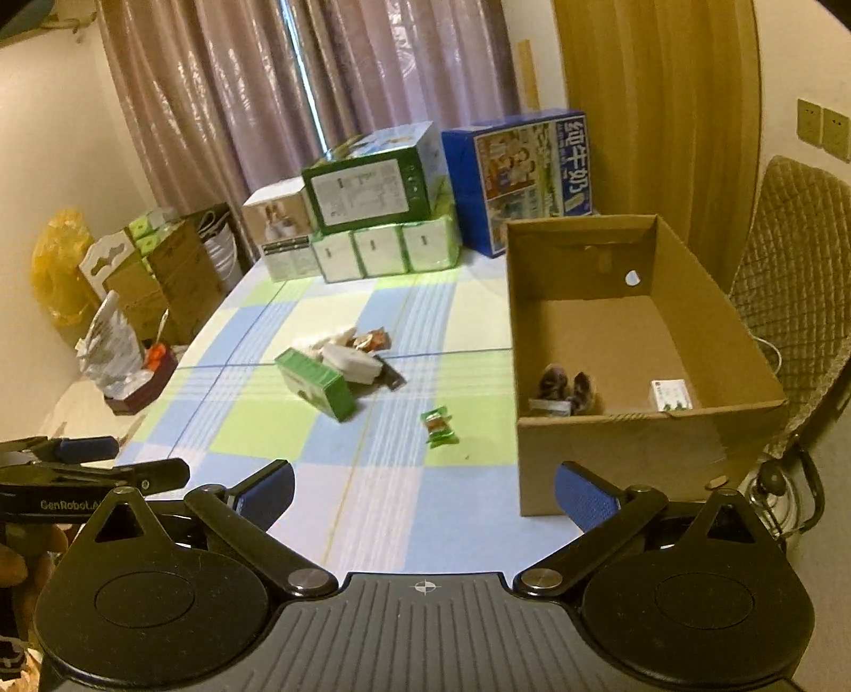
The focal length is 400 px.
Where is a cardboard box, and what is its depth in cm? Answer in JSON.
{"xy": [518, 166], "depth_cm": 59.6}
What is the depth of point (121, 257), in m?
1.271
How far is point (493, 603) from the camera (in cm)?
5.2
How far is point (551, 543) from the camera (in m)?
0.303
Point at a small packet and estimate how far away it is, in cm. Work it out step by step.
Location: (435, 421)
Edge pixels: (433, 410), (444, 443)
Size in the image = √((444 - 433)² + (443 - 410)²) = 35 px
Real size ≈ 3.8 cm
Distance from the camera = focal length · real size / size in the image = 400 · 3.8 / 35 = 43.4 cm
